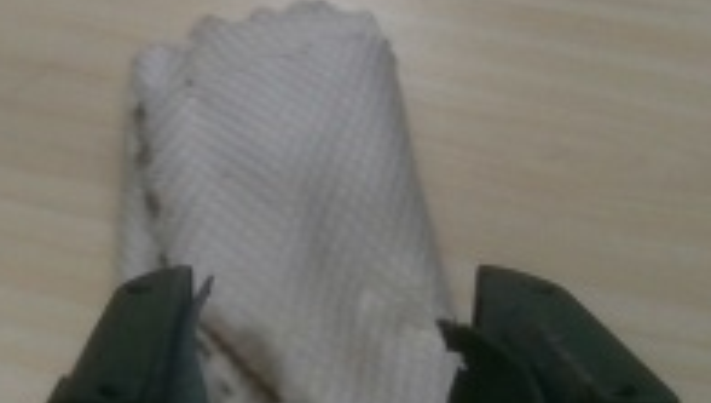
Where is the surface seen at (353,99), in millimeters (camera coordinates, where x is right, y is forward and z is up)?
(-1, 188, 23)

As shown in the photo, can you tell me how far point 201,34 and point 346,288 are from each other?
86 millimetres

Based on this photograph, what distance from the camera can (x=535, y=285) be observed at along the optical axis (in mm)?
93

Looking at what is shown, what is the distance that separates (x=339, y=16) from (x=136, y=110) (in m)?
0.058

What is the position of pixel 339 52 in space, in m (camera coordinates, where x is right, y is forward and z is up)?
(-0.005, 0.198, 0.036)

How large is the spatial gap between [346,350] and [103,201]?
7.5 cm

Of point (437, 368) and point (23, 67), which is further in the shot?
point (23, 67)

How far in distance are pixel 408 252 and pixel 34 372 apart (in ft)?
0.263

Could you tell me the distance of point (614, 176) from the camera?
8.09 inches

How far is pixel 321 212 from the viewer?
165mm

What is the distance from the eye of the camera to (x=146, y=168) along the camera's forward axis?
0.178 metres

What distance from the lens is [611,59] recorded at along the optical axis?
23.4 centimetres

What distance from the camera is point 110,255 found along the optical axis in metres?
0.173

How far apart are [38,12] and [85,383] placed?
18.1 cm

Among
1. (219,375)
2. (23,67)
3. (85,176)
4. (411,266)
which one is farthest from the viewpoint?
(23,67)

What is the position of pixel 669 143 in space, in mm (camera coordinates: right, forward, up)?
(79, 215, 14)

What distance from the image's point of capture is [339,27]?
0.206 meters

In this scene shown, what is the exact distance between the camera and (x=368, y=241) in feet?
0.530

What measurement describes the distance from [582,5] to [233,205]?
0.452 ft

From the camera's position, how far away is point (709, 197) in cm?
20.4

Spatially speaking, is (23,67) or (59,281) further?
(23,67)

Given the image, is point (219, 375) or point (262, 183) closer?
point (219, 375)

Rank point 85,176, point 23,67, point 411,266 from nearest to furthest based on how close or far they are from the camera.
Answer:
point 411,266, point 85,176, point 23,67
